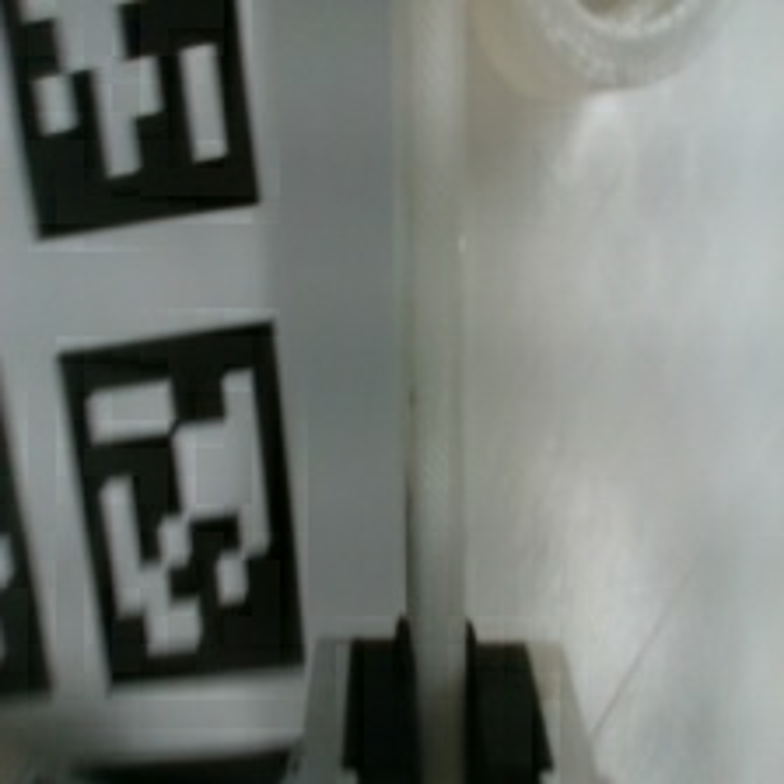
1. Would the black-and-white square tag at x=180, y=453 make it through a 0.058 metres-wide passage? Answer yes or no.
Yes.
